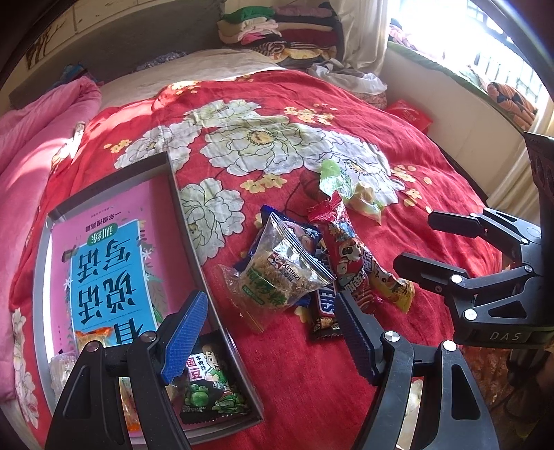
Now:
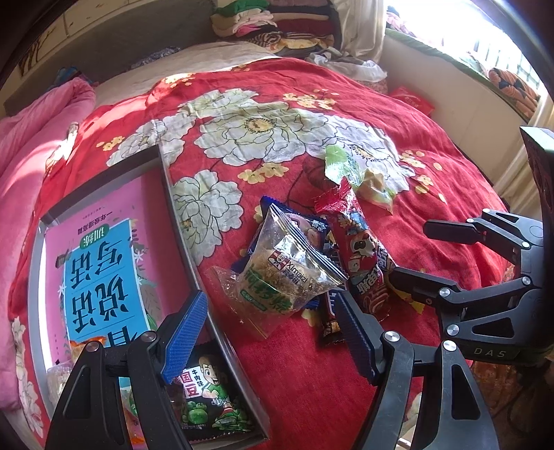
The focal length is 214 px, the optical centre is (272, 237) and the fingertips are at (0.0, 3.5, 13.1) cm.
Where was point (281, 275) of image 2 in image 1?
[278, 273]
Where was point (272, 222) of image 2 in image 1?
[272, 228]
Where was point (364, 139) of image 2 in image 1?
[358, 154]
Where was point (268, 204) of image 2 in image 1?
[268, 212]
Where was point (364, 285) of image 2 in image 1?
[350, 286]
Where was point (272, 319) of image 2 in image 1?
[268, 314]
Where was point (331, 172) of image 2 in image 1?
[325, 185]
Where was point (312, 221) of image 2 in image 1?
[306, 229]
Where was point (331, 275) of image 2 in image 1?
[321, 276]
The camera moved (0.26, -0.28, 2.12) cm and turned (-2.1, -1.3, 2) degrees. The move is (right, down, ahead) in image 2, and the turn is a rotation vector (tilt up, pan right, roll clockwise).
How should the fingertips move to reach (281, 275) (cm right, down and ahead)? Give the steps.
Match in image 1: (278, 273)
Lens distortion: small
With the camera's turn undone = (278, 273) rotated by (2.1, 1.3, -2) degrees = (284, 265)
Disparity in y = 265 − 275 = -10 px
Pixels from centre = 265 − 237 = 28 px
Depth = (focal length × move down − pixels from centre × move ahead) / disparity = (214 × (-0.28) − 28 × 2.12) / (-10) = (-59.92 − 59.36) / (-10) = -119.28 / (-10) = 11.9 cm
Right of the camera = (x − centre x) × depth / focal length = (281 − 272) × 11.9 / 214 = 0.5 cm
Down from the camera = (y − centre y) × depth / focal length = (275 − 237) × 11.9 / 214 = 2.1 cm
Offset = (right, down, depth) − fingertips = (0.5, 2.1, 11.9) − (0.0, 3.5, 13.1) = (0.5, -1.4, -1.2) cm
Between the fingers? maybe
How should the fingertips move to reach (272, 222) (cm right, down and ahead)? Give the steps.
Match in image 1: (272, 228)
Lens distortion: small
With the camera's turn undone = (272, 228) rotated by (2.1, 1.3, -2) degrees = (276, 220)
Disparity in x = 276 − 272 = 4 px, too small to triangulate
Estimated depth ≈ 12.2 cm
Right of the camera = (x − centre x) × depth / focal length = (272 − 272) × 12.2 / 214 = 0.0 cm
Down from the camera = (y − centre y) × depth / focal length = (222 − 237) × 12.2 / 214 = -0.9 cm
Offset = (right, down, depth) − fingertips = (0.0, -0.9, 12.2) − (0.0, 3.5, 13.1) = (0.0, -4.4, -0.9) cm
Between the fingers? no
